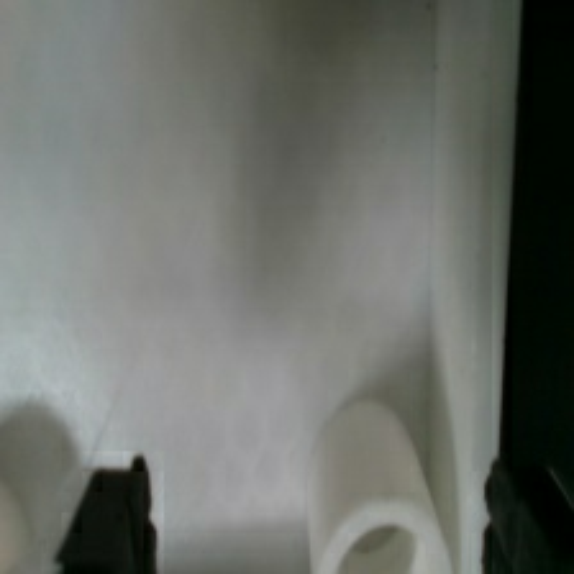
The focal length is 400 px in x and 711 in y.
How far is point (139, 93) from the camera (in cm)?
9.9
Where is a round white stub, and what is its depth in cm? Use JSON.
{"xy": [380, 500], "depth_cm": 9.3}
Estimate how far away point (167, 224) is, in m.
0.105
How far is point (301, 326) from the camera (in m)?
0.112
